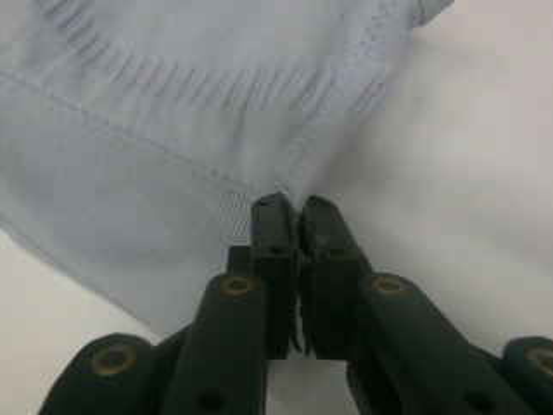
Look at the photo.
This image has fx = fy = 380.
(1) Depth estimate for the spot at 541,87, please. Answer in a sentence.
Solution: From the lens, the spot at 541,87 is about 14.7 cm away.
(2) Find how much deeper the spot at 35,249 is than the spot at 287,275 in this image. Answer in a sentence.
Solution: From the viewpoint, the spot at 35,249 is farther than the spot at 287,275 by approximately 5.2 cm.
(3) Compute the depth of the spot at 203,132 in camera coordinates. Answer in a sentence.
Solution: The range from the camera to the spot at 203,132 is 11.3 cm.
(4) Based on this photo, what's the distance between the spot at 35,249 and the spot at 541,87? Answer in a sentence.
Solution: Measured point to point, the spot at 35,249 and the spot at 541,87 are 19.6 cm apart.
(5) does the spot at 344,365 exceed 30 cm in distance from the camera
Return a boolean.
Solution: False
